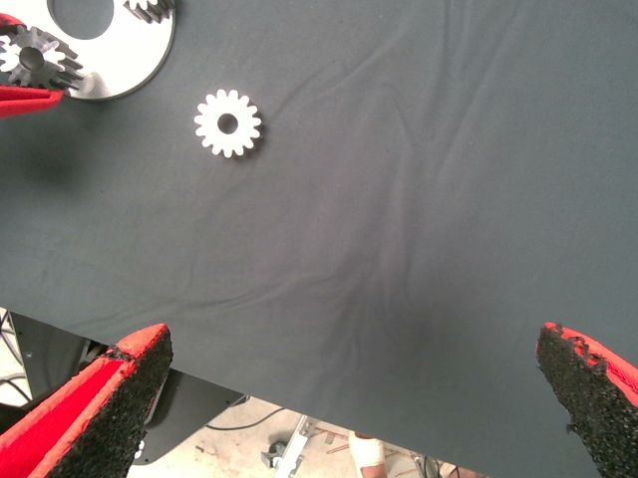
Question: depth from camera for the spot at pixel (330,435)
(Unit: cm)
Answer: 147.7 cm.

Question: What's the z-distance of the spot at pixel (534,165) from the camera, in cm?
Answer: 35.9 cm.

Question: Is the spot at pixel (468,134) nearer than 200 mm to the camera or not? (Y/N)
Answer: N.

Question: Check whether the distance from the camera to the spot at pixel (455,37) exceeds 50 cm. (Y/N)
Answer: N.

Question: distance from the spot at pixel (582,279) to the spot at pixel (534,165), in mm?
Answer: 129 mm.

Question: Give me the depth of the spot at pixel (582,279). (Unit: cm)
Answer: 38.4 cm.

